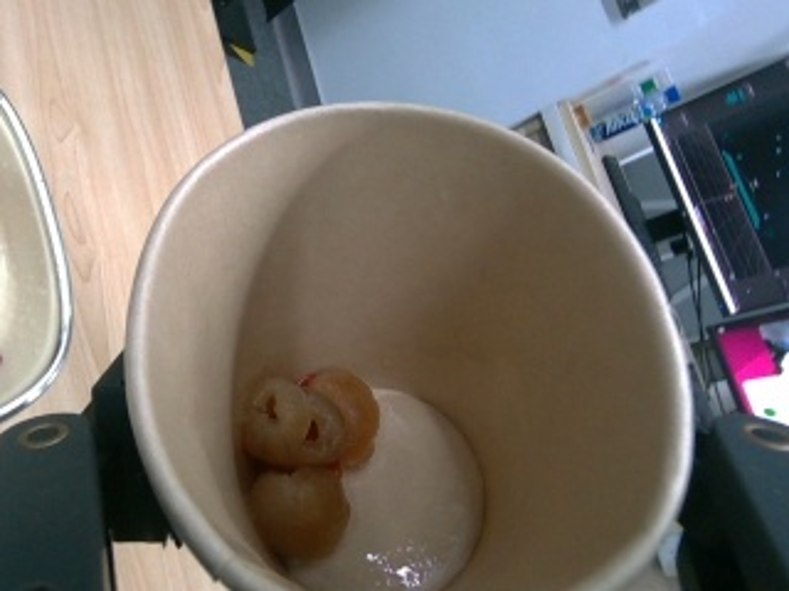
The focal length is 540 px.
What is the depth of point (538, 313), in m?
0.10
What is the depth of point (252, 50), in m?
1.66
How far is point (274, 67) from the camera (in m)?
1.74
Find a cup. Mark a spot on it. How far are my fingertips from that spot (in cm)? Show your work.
Where the fingertips would meet: pixel (366, 326), depth ≈ 11.2 cm
Cup: pixel (494, 284), depth ≈ 11.1 cm
Forward = object depth − fingertip depth = 11.1 − 11.2 = -0.1 cm
Right of the fingertips ≈ 2.6 cm
Down from the fingertips ≈ -0.9 cm
Distance = √(forward² + right² + down²) = √((-0.1)² + 2.6² + (-0.9)²) = 2.8 cm
